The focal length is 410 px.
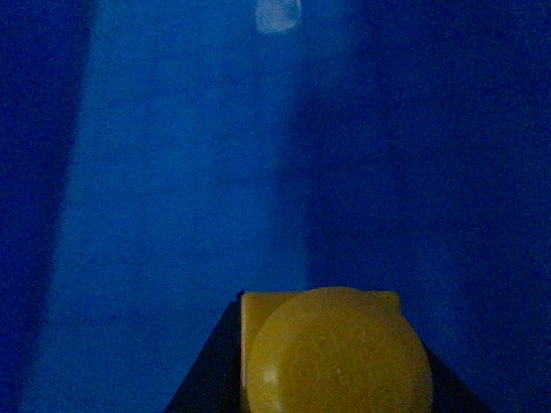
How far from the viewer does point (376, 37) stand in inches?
8.99

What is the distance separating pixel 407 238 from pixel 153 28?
20.4 centimetres

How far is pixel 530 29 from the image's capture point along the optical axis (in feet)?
0.687

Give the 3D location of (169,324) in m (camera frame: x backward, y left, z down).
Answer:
(-0.184, 0.049, 0.055)

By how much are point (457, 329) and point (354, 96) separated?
0.411 feet

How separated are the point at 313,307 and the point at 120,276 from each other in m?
0.156

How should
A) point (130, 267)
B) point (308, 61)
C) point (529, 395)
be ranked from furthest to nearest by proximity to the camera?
point (308, 61), point (130, 267), point (529, 395)

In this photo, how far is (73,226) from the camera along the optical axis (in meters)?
0.218

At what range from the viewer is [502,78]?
20.6 centimetres

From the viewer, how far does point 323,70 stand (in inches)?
8.93

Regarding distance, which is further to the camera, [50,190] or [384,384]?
[50,190]

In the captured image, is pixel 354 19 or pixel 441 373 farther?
pixel 354 19

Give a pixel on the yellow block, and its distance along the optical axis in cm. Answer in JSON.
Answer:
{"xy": [337, 373], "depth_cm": 6.3}

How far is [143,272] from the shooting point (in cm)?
19.7

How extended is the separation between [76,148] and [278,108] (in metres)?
0.120

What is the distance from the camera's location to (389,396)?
0.201ft

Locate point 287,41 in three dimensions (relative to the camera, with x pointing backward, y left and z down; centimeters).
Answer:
(-23.9, -0.6, -9.5)

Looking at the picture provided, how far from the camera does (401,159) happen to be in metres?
0.197
